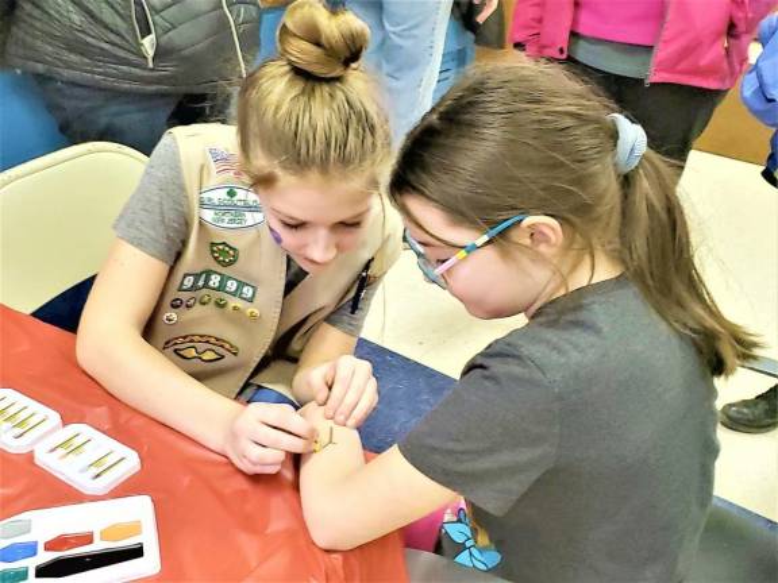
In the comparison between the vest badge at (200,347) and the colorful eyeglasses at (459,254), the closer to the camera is the colorful eyeglasses.
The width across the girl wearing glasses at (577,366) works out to 390mm.
